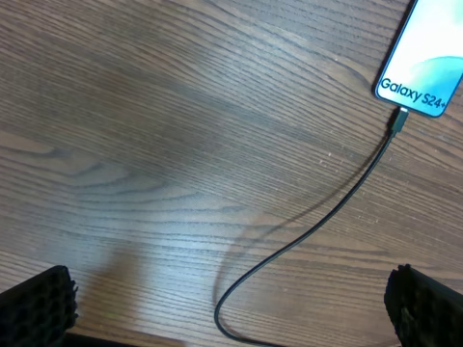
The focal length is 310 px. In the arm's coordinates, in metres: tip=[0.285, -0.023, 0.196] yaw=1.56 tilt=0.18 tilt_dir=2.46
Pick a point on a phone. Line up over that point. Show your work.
Phone: pixel (446, 28)
Where the gripper would land: (198, 142)
Gap right in the image ≈ 0.214 m
Gap up in the image ≈ 0.101 m
Image right, in the arm's axes = (cos(yaw), sin(yaw)) = (cos(1.56), sin(1.56)) = (0.011, 1.000)
Image up, in the arm's axes = (-sin(yaw), cos(yaw)) = (-1.000, 0.011)
Move = gap right · image right + gap up · image up = 0.214 · (0.011, 1.000) + 0.101 · (-1.000, 0.011) = (-0.099, 0.215) m
New position = tip + move = (0.285, -0.023) + (-0.099, 0.215) = (0.186, 0.192) m
Distance to move = √((-0.099)² + 0.215²) = 0.237 m
Lined up before moving (within 0.02 m)? 0.237 ≥ 0.02, so no
